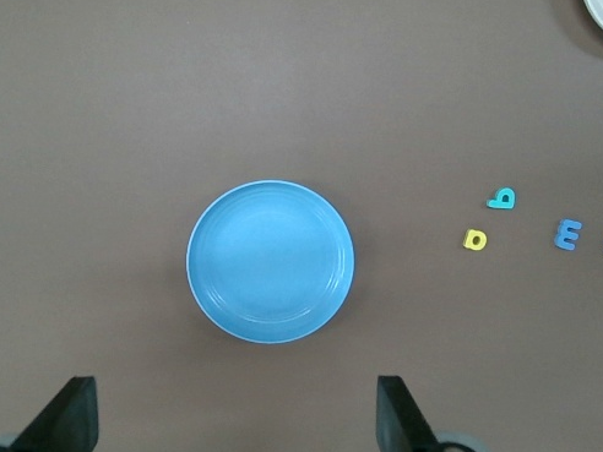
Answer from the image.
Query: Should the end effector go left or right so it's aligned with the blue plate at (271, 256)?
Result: right
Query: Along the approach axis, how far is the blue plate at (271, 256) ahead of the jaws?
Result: roughly 41.2 cm
